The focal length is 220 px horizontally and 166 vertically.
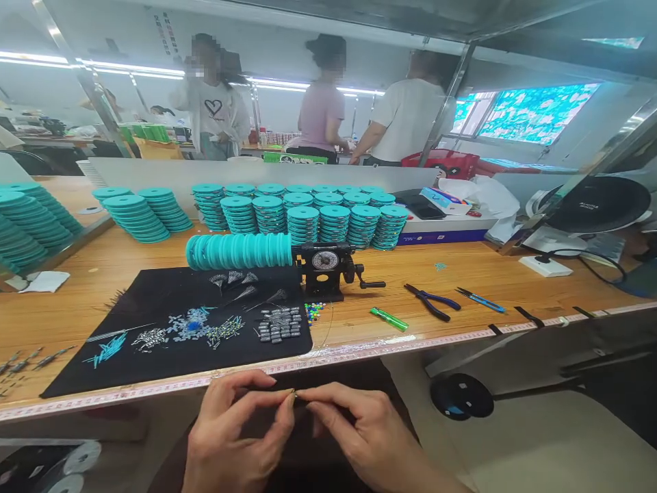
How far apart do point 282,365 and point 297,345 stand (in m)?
0.042

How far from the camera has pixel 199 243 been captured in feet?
1.123

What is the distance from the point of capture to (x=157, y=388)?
31.1 centimetres

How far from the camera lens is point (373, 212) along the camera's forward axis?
1.897 feet

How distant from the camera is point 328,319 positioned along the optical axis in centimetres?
42.6

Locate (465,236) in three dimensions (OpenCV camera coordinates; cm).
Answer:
(47.5, -4.7, 74.0)

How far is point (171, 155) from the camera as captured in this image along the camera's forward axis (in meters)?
0.795

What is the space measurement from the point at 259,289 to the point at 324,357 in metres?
0.216

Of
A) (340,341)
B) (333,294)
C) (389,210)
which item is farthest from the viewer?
(389,210)

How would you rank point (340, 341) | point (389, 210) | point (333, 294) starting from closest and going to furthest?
point (340, 341) → point (333, 294) → point (389, 210)

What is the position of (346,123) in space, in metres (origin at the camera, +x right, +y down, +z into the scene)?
(0.240, -2.200, 2.849)

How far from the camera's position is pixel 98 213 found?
28.47 inches

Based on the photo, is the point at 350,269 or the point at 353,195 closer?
the point at 350,269

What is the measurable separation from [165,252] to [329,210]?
1.533ft

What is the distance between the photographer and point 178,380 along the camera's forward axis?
0.319 m

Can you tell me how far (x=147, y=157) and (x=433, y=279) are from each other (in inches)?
43.43

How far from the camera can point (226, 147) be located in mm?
1691

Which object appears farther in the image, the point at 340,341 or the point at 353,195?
the point at 353,195

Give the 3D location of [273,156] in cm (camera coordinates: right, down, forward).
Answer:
(-29.1, -63.0, 112.4)

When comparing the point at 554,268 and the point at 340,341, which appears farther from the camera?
the point at 554,268

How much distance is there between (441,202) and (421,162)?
51.9 centimetres

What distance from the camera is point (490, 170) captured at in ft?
3.965

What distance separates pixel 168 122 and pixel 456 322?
2.937 metres
